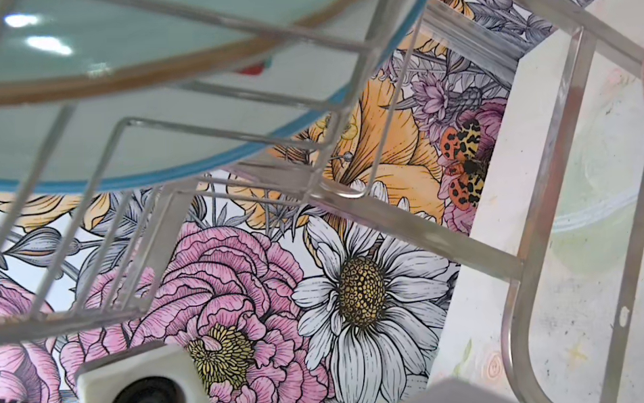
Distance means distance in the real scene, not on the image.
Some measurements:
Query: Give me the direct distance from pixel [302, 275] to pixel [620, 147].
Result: About 0.483 m.
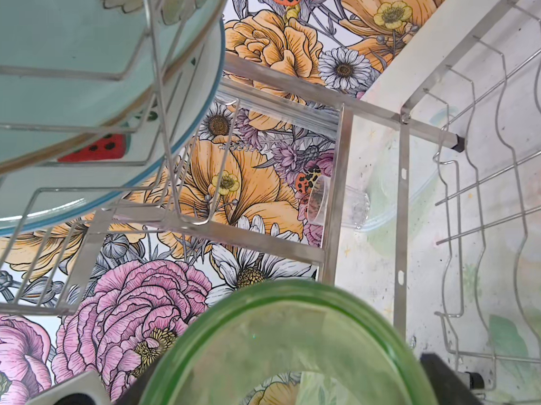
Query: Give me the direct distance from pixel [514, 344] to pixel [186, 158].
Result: About 0.715 m.
